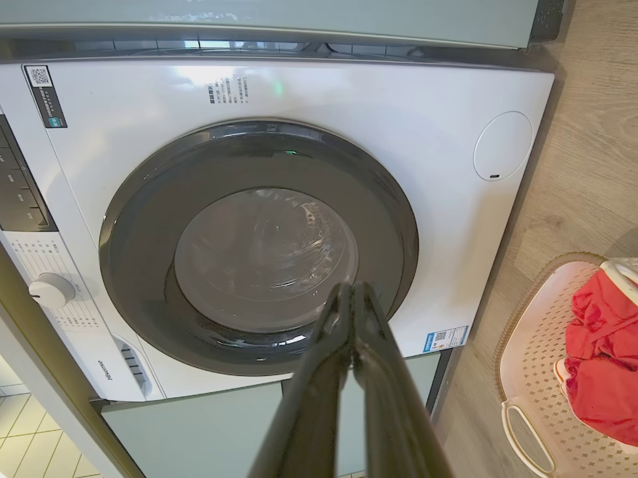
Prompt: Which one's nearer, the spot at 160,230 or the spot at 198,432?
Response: spot at 160,230

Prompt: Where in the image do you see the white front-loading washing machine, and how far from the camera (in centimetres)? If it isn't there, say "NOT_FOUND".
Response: 324,93, 43.7 centimeters

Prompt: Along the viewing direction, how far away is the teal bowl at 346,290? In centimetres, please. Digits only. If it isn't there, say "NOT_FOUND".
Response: NOT_FOUND

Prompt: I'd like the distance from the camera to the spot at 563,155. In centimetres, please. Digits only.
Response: 49.8

